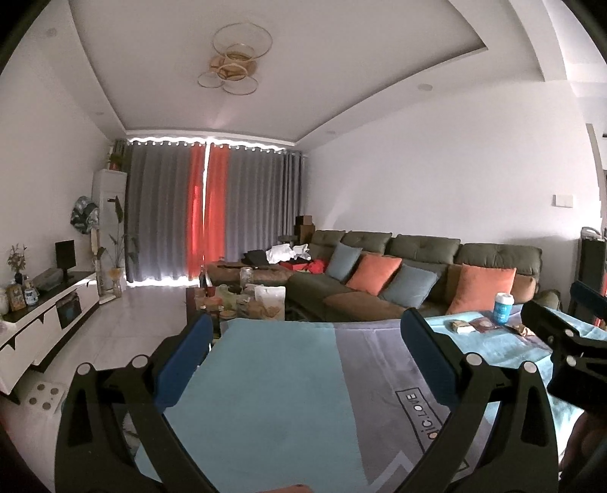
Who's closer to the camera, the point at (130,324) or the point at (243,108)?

the point at (130,324)

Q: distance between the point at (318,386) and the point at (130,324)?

approximately 7.7 feet

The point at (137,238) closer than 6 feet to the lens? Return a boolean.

false

